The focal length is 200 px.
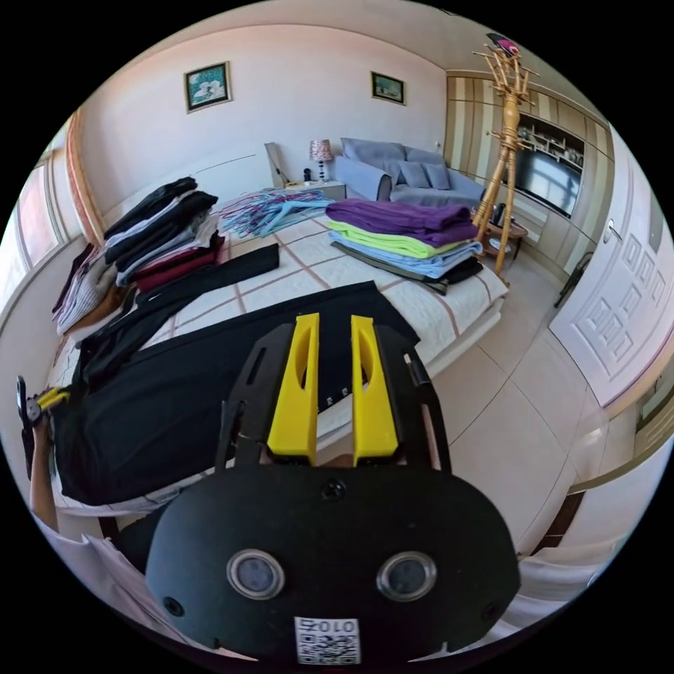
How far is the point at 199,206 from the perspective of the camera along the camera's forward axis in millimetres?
366

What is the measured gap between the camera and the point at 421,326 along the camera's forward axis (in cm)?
34.8

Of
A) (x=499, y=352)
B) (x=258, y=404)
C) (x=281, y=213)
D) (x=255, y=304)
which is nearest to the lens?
(x=258, y=404)

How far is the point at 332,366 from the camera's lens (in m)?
0.309

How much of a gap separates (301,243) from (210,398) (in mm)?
532

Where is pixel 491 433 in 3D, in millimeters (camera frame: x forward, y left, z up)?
(707, -732, -422)

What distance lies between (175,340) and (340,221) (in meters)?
0.514

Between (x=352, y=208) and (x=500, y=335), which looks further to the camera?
(x=500, y=335)

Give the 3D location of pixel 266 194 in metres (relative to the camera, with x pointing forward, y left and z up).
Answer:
(0.830, 0.378, 0.796)

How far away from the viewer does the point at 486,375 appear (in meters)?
0.897

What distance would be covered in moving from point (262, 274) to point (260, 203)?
1.989 ft

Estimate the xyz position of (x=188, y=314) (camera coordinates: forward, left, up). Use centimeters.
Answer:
(40.1, 36.8, 7.3)

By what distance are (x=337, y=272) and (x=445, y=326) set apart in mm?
274

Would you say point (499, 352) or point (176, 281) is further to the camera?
point (499, 352)

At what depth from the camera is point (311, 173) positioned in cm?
173.0

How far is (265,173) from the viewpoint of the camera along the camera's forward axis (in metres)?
1.474

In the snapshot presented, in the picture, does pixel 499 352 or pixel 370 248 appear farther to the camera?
pixel 499 352

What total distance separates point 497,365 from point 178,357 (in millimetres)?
1399

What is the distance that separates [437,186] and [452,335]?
2816mm

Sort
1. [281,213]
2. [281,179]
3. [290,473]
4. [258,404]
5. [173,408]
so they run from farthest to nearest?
[281,179], [281,213], [173,408], [258,404], [290,473]

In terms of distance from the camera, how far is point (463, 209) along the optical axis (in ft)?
1.089

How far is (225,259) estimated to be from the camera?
1.896 ft

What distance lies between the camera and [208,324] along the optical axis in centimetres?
37.4
